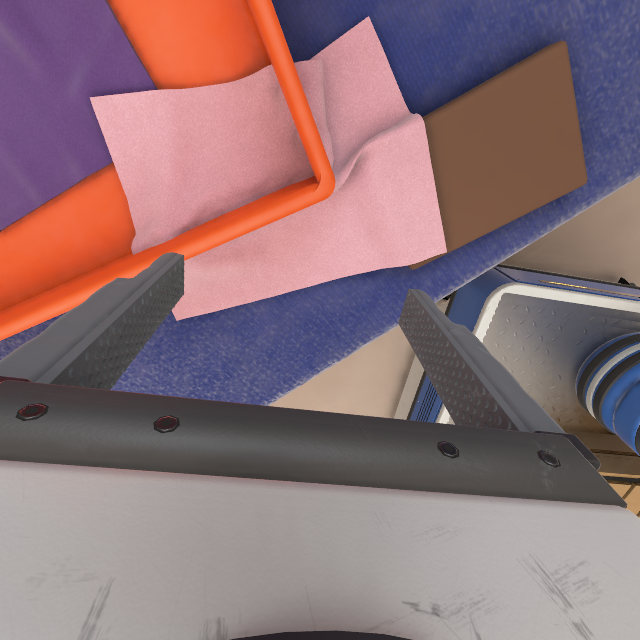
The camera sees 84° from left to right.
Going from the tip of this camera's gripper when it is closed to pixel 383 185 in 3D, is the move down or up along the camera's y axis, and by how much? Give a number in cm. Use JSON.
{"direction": "up", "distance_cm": 13.0}

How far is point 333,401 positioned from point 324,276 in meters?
0.704

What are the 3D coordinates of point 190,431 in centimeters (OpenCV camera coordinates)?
(-2.5, 2.2, 6.8)

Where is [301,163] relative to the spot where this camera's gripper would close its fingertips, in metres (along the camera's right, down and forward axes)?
(-0.006, -0.141, 0.149)

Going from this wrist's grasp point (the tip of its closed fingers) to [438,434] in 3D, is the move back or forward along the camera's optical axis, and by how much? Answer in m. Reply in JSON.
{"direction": "back", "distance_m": 0.127}

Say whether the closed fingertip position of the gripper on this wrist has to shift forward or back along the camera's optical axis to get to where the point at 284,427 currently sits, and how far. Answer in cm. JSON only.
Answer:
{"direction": "back", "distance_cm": 13.4}

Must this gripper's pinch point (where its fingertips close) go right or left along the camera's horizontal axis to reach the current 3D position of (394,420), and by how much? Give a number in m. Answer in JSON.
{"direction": "right", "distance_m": 0.030}

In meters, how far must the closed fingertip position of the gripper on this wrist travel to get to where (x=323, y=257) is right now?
0.247

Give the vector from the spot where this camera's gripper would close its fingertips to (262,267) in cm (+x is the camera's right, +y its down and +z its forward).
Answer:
(-6.0, -4.9, 23.7)

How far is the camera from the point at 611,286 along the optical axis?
2.559ft

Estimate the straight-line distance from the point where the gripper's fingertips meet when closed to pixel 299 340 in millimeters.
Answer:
298

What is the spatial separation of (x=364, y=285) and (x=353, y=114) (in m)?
0.198

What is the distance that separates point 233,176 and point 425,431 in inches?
13.99

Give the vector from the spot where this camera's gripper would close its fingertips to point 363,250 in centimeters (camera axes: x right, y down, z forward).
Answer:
(6.7, -6.9, 23.0)

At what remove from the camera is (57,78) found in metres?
0.339

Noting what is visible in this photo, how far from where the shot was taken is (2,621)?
39 mm

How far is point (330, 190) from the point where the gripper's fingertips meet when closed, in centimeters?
11.7

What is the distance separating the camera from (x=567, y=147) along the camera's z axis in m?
0.383

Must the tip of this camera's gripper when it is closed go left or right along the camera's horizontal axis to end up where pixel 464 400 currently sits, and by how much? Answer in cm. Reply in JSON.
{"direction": "right", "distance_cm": 6.9}

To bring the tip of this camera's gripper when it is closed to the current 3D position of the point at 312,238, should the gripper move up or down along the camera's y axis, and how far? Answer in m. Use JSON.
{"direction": "up", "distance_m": 0.083}
